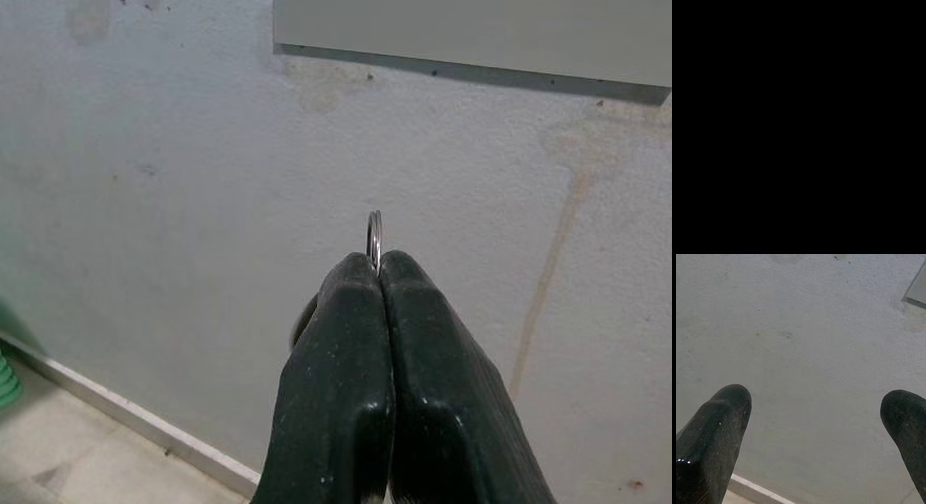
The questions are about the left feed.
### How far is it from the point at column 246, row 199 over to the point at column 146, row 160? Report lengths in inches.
Roughly 5.9 inches

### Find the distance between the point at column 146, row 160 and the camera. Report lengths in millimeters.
Roughly 513 millimeters

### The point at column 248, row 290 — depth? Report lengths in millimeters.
Roughly 536 millimeters

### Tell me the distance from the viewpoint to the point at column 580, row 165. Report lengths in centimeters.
Roughly 30.6 centimeters

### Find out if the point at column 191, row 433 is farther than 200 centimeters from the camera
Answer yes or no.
No

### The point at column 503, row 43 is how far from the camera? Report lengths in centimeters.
Roughly 29.1 centimeters

